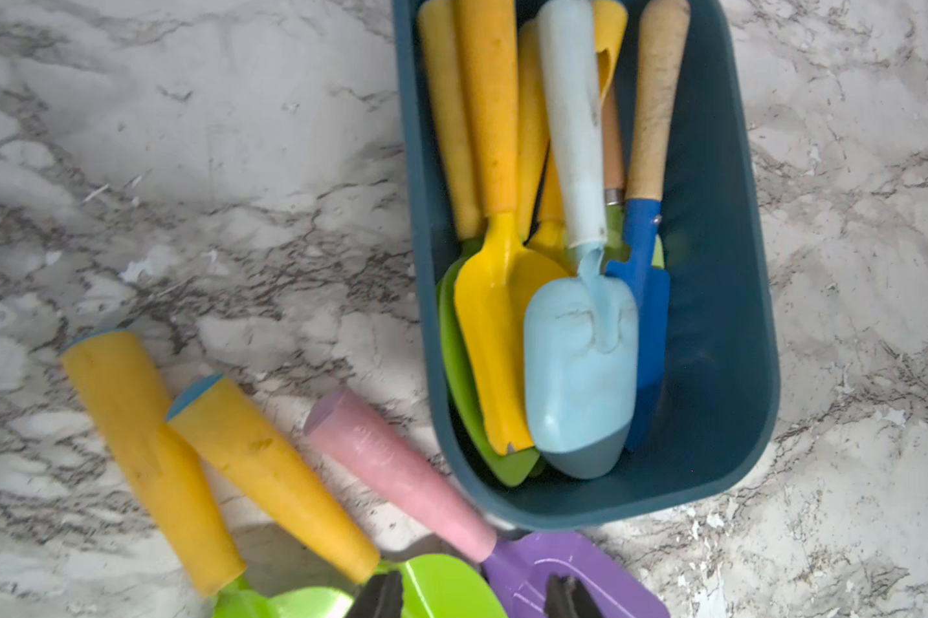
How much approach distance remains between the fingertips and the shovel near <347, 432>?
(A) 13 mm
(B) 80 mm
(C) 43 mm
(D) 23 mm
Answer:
(B)
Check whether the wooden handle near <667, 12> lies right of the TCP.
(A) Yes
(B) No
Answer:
(A)
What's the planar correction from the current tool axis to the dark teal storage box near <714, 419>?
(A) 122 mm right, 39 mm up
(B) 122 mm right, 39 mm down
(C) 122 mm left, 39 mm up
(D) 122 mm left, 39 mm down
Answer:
(B)
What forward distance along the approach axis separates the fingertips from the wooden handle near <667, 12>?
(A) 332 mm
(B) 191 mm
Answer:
(B)
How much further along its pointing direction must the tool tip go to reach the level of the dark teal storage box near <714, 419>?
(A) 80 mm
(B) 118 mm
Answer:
(B)
